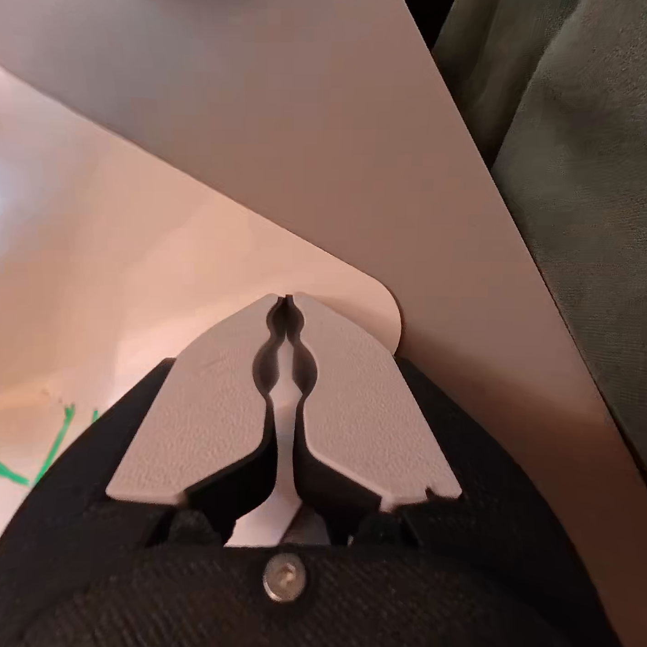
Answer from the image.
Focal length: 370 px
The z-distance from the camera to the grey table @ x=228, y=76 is 16.7cm.
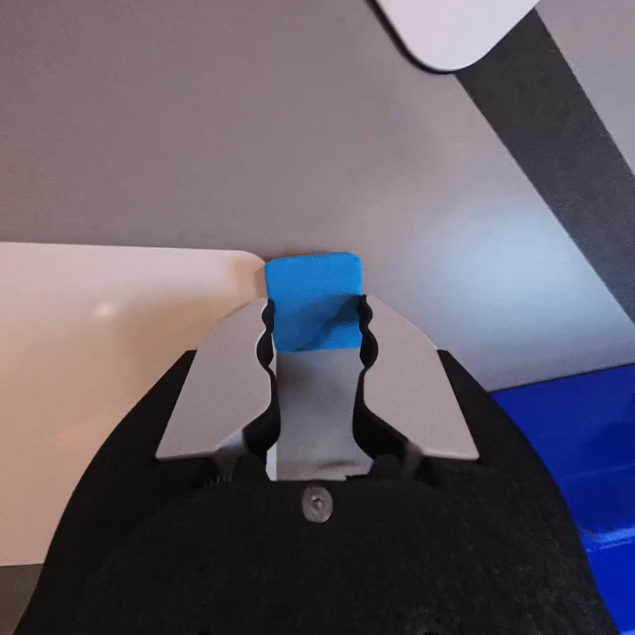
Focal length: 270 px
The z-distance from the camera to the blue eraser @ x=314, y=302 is 13.6cm.
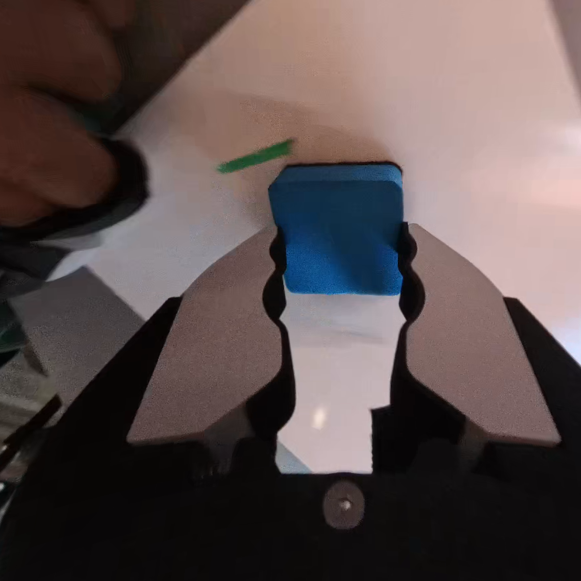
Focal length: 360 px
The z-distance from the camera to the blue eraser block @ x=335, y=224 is 13.0cm.
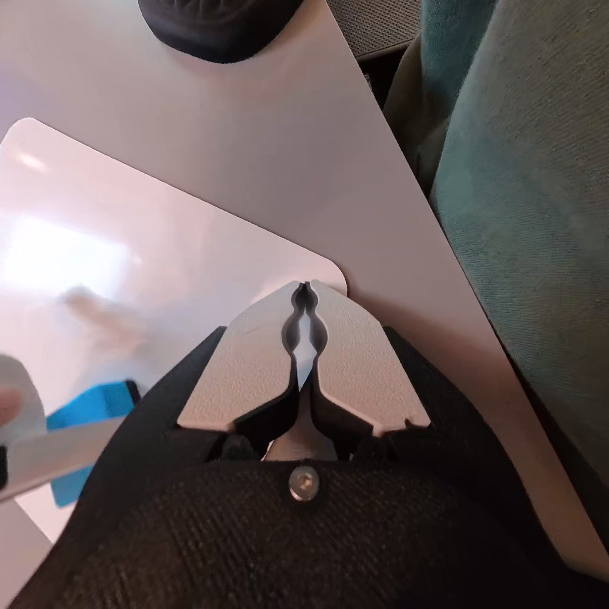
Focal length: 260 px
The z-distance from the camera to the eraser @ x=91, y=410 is 14.3cm.
